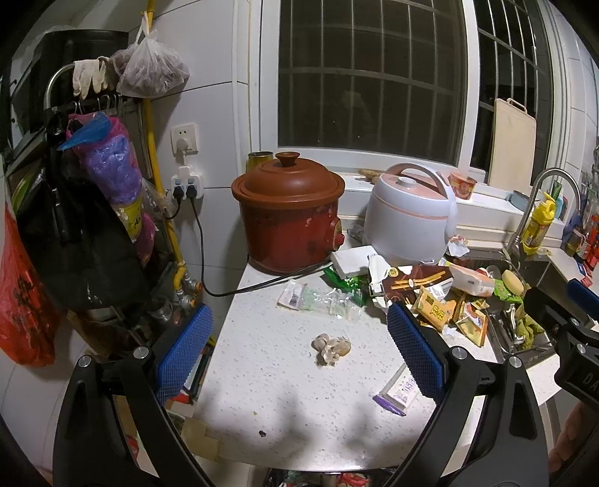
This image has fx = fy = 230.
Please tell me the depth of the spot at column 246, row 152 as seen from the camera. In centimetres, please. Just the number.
62.7
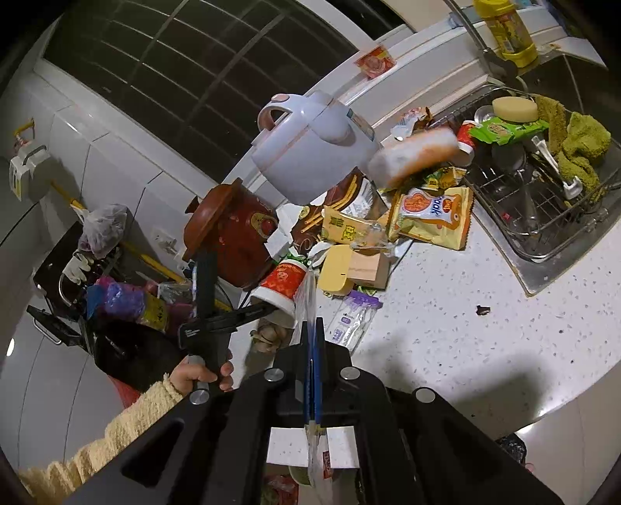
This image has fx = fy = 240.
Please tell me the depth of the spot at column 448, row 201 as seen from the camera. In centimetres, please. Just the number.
23.2
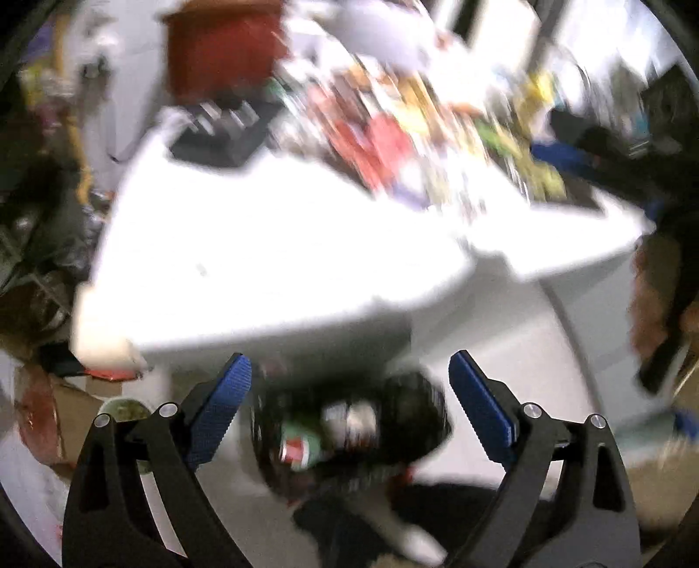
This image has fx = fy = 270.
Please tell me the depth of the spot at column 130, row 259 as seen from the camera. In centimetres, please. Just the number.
15.4
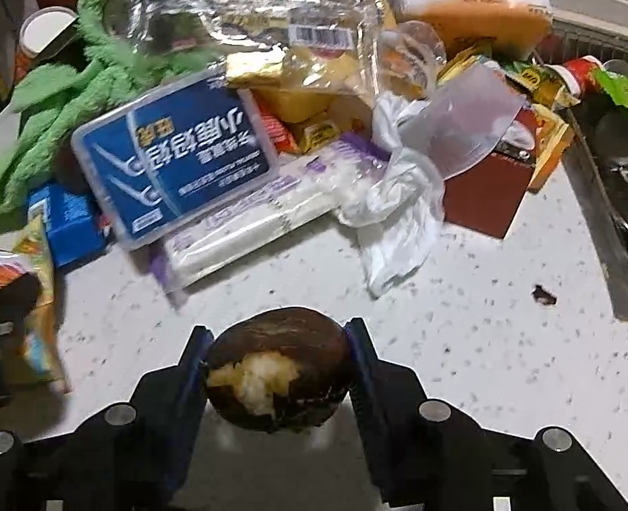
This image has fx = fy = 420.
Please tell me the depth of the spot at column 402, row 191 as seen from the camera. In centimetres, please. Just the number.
18.1
